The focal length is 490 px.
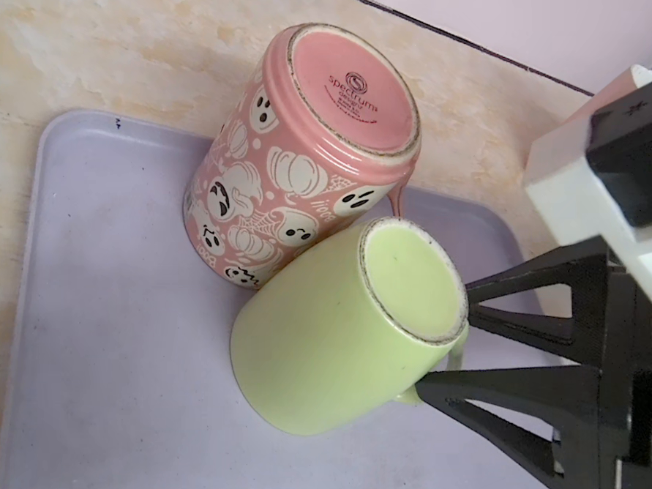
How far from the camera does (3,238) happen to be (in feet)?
0.726

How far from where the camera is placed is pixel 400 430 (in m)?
0.306

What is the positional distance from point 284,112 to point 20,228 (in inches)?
5.75

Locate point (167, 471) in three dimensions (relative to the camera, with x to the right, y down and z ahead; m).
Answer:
(-0.075, 0.100, 0.216)

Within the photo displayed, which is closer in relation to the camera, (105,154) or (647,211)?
(647,211)

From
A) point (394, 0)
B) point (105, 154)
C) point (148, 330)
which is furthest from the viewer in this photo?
point (394, 0)

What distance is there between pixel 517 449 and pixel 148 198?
8.72 inches

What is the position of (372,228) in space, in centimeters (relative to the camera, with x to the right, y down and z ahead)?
(1.8, -0.6, 22.0)

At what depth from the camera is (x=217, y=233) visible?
10.22 inches

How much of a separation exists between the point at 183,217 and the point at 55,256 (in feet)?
0.253

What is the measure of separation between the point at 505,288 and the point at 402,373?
0.081 m

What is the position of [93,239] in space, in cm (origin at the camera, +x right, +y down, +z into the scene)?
(-12.5, -0.3, 24.5)

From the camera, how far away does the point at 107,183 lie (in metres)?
0.266

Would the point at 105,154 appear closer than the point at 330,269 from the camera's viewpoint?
No

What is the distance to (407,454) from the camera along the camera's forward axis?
30.0 centimetres

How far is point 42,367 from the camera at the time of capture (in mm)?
204

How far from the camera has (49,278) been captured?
0.223m

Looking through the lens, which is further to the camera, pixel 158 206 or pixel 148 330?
pixel 158 206

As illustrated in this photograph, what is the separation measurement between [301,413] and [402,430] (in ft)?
0.293

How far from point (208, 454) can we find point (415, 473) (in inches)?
5.12

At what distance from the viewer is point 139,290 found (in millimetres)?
248

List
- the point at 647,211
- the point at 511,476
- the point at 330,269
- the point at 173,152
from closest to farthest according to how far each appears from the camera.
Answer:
1. the point at 647,211
2. the point at 330,269
3. the point at 173,152
4. the point at 511,476

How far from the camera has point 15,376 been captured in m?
0.195
